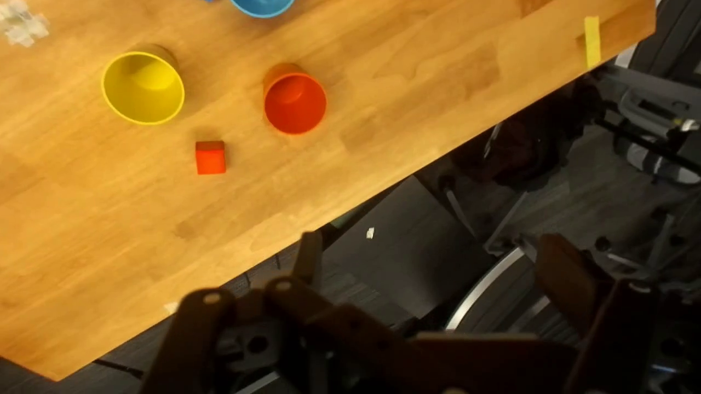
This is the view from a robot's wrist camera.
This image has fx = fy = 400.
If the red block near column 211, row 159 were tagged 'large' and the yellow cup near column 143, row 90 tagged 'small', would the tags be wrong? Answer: Yes
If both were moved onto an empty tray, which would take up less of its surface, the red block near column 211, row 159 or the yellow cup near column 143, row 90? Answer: The red block
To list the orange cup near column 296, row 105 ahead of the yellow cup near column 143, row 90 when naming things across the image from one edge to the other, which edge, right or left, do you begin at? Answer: Right
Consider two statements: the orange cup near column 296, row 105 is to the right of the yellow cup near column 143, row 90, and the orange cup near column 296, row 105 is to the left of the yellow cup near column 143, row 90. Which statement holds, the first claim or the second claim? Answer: The first claim
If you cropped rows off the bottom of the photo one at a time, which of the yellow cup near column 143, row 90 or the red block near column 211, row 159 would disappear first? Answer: The red block
